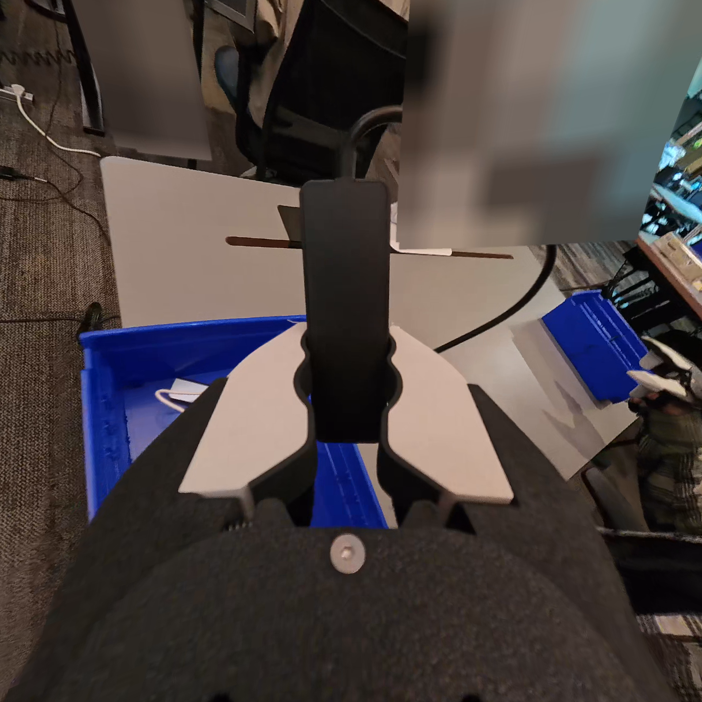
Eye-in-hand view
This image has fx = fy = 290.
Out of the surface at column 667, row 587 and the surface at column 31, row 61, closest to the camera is the surface at column 667, row 587.
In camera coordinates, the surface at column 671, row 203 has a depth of 4.13 metres.
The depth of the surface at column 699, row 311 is 1.48 metres.
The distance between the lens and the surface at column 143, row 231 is 0.43 metres.
